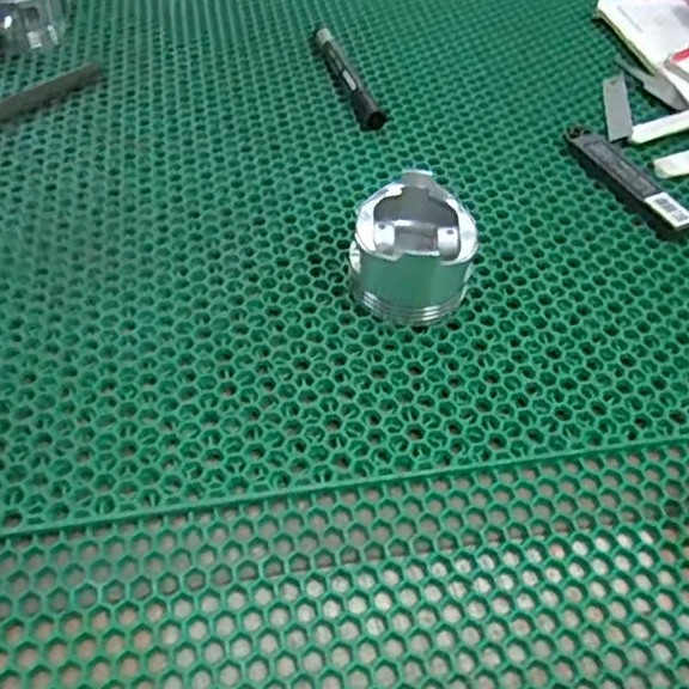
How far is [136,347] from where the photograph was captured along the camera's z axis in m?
0.402

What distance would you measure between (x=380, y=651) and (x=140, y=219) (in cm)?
30.6

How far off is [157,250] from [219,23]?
0.296 meters

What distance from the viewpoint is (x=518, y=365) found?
0.411 m

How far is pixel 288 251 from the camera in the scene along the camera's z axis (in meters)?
0.459

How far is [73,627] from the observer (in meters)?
0.307

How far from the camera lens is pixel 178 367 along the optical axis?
39.4 cm

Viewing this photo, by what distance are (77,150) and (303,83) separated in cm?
18.9

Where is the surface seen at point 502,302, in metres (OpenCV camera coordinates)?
(0.098, -0.026, 0.445)

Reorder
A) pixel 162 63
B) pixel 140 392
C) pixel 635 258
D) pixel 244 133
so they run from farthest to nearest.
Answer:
1. pixel 162 63
2. pixel 244 133
3. pixel 635 258
4. pixel 140 392

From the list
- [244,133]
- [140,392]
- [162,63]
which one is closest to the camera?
[140,392]

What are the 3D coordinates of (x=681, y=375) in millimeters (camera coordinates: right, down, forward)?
(193, 17, 413)

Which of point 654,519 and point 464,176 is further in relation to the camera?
point 464,176

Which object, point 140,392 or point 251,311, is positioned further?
point 251,311

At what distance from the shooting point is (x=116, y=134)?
0.531m

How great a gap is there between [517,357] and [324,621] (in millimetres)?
186

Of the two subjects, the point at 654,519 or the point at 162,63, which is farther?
the point at 162,63

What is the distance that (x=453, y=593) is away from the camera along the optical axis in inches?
12.93

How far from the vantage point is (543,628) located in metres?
0.321

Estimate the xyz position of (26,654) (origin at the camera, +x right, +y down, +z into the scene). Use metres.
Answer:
(-0.132, 0.129, 0.300)

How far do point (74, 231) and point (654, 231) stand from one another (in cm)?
38.4

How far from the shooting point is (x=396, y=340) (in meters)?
0.417

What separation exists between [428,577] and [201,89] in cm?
42.4
